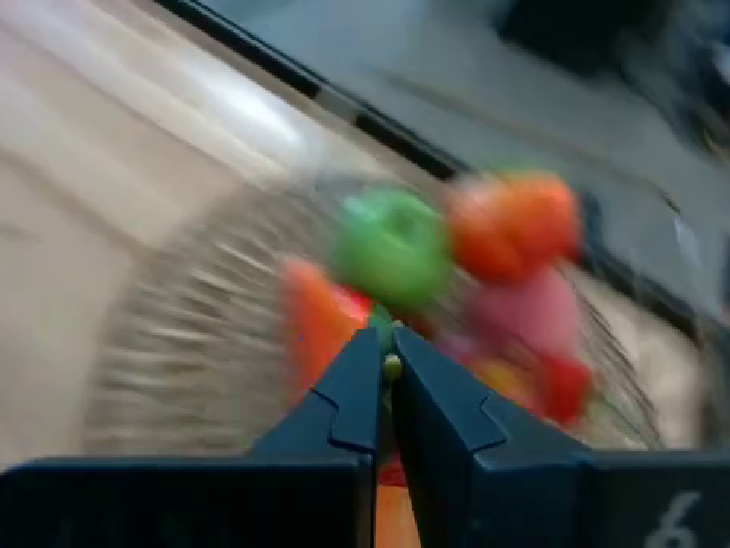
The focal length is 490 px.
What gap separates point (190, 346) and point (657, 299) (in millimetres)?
384

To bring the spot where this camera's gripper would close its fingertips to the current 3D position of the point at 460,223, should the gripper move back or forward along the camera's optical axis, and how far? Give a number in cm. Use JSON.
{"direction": "forward", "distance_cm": 19.9}

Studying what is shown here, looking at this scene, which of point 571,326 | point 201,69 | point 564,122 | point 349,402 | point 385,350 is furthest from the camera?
point 564,122

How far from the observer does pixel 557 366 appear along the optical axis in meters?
0.300

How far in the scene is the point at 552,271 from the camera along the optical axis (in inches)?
12.38

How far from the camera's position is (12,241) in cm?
32.1

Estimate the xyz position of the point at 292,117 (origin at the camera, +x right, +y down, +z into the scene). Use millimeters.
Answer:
(-68, -146, 463)

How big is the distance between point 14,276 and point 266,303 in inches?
6.31

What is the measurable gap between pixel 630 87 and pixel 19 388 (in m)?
2.807

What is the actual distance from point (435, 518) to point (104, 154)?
0.396 metres

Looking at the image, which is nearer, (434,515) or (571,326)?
(434,515)

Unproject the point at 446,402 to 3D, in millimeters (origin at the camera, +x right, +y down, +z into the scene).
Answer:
(12, 19, 73)

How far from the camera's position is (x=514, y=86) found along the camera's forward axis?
7.136ft

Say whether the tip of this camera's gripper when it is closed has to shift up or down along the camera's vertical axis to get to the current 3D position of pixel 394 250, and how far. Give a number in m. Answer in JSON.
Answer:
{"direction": "up", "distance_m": 0.033}

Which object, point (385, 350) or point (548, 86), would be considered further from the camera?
point (548, 86)

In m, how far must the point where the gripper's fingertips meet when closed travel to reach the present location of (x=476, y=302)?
0.220

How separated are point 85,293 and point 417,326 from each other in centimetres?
21.6

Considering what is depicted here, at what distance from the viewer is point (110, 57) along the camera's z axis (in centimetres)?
44.6

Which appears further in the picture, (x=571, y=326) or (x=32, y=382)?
(x=571, y=326)

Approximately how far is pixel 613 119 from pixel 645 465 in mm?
2551

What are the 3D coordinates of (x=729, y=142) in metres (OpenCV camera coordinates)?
(1.707, -0.617, 2.356)

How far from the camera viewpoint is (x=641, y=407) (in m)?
0.377

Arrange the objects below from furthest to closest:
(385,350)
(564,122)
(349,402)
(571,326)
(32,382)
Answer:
(564,122), (571,326), (32,382), (385,350), (349,402)

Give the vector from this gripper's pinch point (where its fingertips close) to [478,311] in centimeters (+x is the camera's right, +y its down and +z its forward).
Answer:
(6.4, 0.5, 20.6)

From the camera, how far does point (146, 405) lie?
0.914 feet

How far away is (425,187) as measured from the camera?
453 mm

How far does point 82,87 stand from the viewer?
415mm
